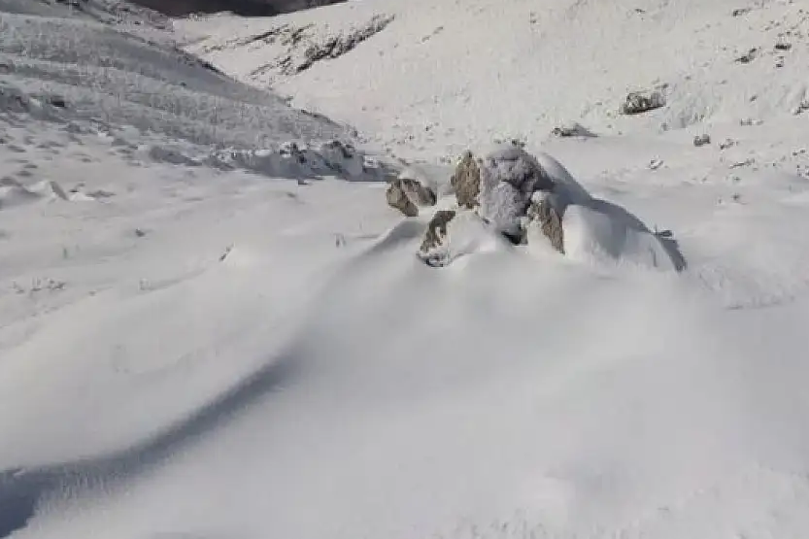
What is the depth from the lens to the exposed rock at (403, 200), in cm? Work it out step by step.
Edge pixels: (390, 181), (412, 217)
Physical size parallel to the image plane ~ 40.8 cm
Size in pixels = sqrt((412 - 390)**2 + (217 - 181)**2) = 42 px
Focal length ~ 820 px
Distance from the camera = focal length * physical size / size in pixels = 820 * 40.8 / 42 = 796.6 cm
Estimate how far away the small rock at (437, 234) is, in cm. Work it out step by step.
Edge pixels: (446, 209), (426, 253)
Physical size parallel to the image plane ~ 38.4 cm
Size in pixels = sqrt((446 - 426)**2 + (253 - 209)**2) = 48 px
Distance from the camera = focal length * physical size / size in pixels = 820 * 38.4 / 48 = 656.0 cm
